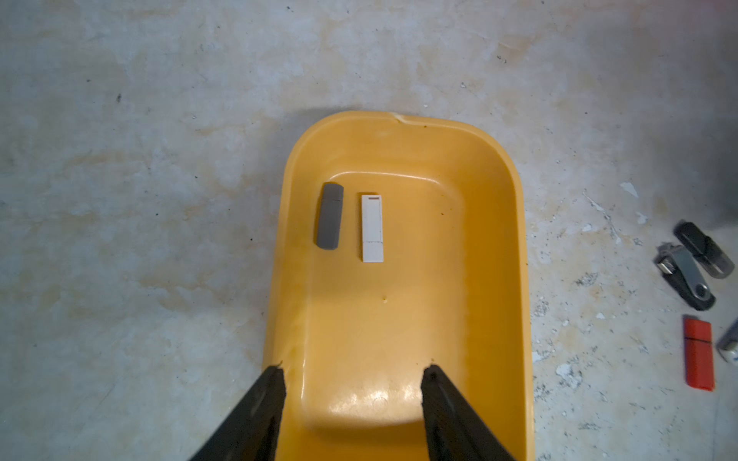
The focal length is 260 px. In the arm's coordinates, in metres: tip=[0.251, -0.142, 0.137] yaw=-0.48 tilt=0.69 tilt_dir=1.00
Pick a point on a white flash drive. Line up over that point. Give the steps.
White flash drive: pixel (373, 242)
Going straight down, the gripper lands at: (348, 329)
Gap right in the image ≈ 0.021 m
Gap up in the image ≈ 0.068 m
Image right, in the arm's axes = (cos(yaw), sin(yaw)) = (cos(-0.48), sin(-0.48)) = (0.887, -0.462)
Image up, in the arm's axes = (-sin(yaw), cos(yaw)) = (0.462, 0.887)
Move = gap right · image right + gap up · image up = 0.021 · (0.887, -0.462) + 0.068 · (0.462, 0.887) = (0.050, 0.051) m
Goal = tip + move = (0.251, -0.142) + (0.050, 0.051) = (0.301, -0.091) m
Length of the move = √(0.050² + 0.051²) = 0.071 m
Lined up to begin with (within 0.02 m)? 0.071 ≥ 0.02, so no
